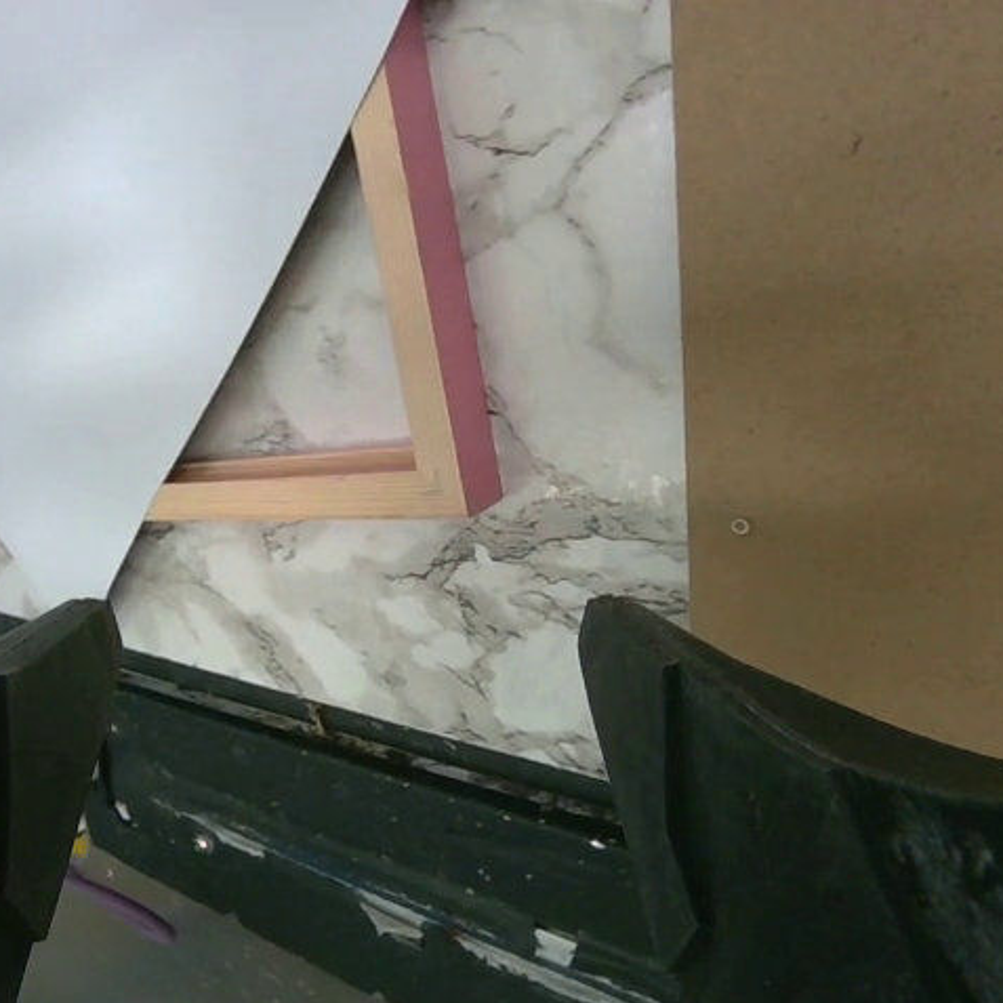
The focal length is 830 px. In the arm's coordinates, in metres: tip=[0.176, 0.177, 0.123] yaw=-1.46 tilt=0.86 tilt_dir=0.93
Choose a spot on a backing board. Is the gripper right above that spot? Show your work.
Backing board: at (861, 316)
Going straight down, the gripper lands at: (614, 479)
Offset right in the image ≈ 0.055 m
Offset up in the image ≈ 0.048 m
Image right, in the arm's axes = (cos(yaw), sin(yaw)) = (cos(-1.46), sin(-1.46)) = (0.111, -0.994)
Image up, in the arm's axes = (-sin(yaw), cos(yaw)) = (0.994, 0.111)
Move = offset right × image right + offset up × image up = 0.055 × (0.111, -0.994) + 0.048 × (0.994, 0.111) = (0.054, -0.049) m
New position = tip + move = (0.176, 0.177) + (0.054, -0.049) = (0.230, 0.128) m
Distance to move = √(0.054² + (-0.049)²) = 0.073 m
Lined up (within 0.02 m)? 0.073 ≥ 0.02, so no
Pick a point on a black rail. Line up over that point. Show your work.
Black rail: at (335, 779)
Going straight down, the gripper lands at: (614, 479)
Offset right in the image ≈ -0.116 m
Offset up in the image ≈ -0.157 m
Image right, in the arm's axes = (cos(yaw), sin(yaw)) = (cos(-1.46), sin(-1.46)) = (0.111, -0.994)
Image up, in the arm's axes = (-sin(yaw), cos(yaw)) = (0.994, 0.111)
Move = offset right × image right + offset up × image up = -0.116 × (0.111, -0.994) + (-0.157) × (0.994, 0.111) = (-0.169, 0.098) m
New position = tip + move = (0.176, 0.177) + (-0.169, 0.098) = (0.007, 0.275) m
Distance to move = √((-0.169)² + 0.098²) = 0.195 m
Lined up before the move (within 0.02 m)? 0.195 ≥ 0.02, so no
